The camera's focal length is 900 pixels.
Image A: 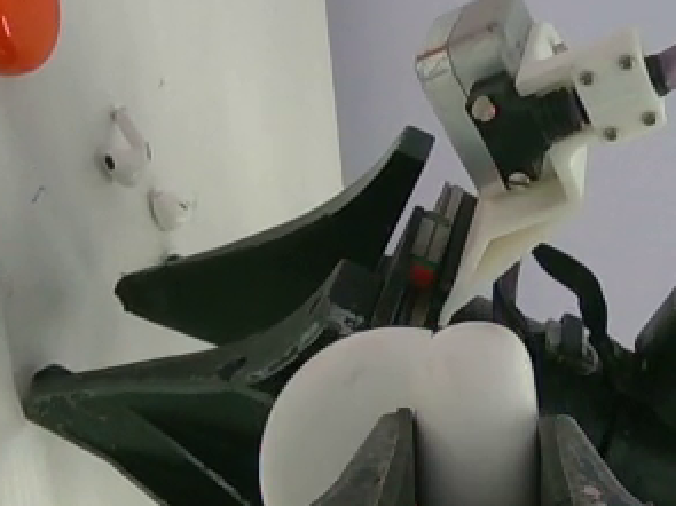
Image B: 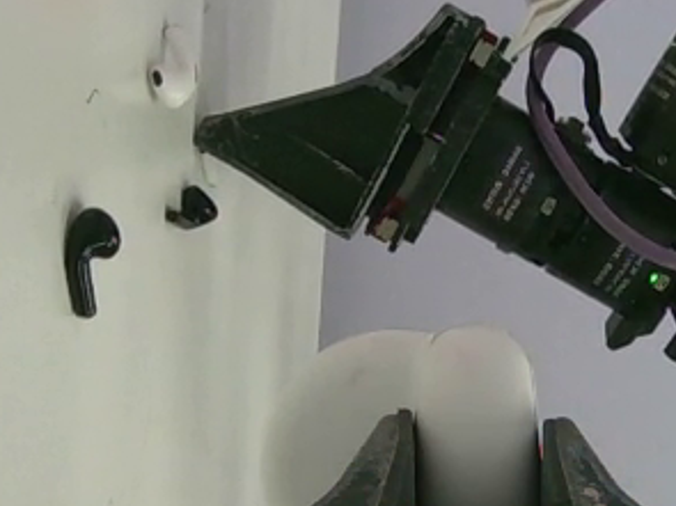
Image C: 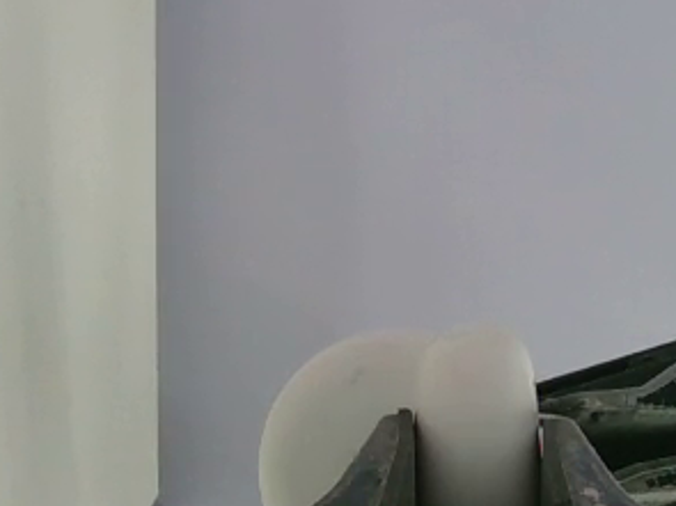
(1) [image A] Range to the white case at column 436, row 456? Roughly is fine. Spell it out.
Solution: Fourteen centimetres.
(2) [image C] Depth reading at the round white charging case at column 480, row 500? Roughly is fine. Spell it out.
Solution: Thirteen centimetres.
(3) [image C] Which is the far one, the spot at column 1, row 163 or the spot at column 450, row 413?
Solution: The spot at column 1, row 163.
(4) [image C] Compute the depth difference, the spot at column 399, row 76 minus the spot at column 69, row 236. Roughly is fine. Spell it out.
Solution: Twenty-seven centimetres.
